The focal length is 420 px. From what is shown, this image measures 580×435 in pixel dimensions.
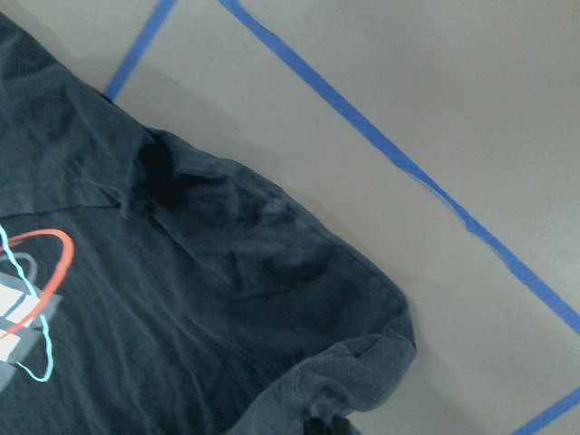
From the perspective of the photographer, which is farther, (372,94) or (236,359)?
(236,359)

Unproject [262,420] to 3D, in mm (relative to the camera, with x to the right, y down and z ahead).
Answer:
(-12, 88, 181)

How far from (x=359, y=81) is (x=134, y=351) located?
24.6 centimetres

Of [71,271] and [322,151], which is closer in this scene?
[322,151]

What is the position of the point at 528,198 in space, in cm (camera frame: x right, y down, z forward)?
(15.2, -1.1, 26.8)

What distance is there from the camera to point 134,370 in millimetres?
305

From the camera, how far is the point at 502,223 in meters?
0.275

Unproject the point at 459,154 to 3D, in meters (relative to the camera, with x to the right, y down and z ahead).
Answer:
(0.108, -0.040, 0.270)

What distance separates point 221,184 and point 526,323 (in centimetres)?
23.0

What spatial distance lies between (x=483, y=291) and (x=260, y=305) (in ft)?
0.503

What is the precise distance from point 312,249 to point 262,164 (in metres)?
0.070

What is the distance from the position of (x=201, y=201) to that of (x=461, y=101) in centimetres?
18.4

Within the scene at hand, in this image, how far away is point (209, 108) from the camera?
29.5 cm

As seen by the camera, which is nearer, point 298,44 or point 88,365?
point 298,44

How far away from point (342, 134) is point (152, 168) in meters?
0.134

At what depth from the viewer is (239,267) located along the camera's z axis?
29.1 cm

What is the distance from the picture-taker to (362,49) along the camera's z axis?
10.51 inches

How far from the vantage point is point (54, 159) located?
0.982 ft

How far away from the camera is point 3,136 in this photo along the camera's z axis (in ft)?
0.988

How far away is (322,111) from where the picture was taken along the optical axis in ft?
0.921

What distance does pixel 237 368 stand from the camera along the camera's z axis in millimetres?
297
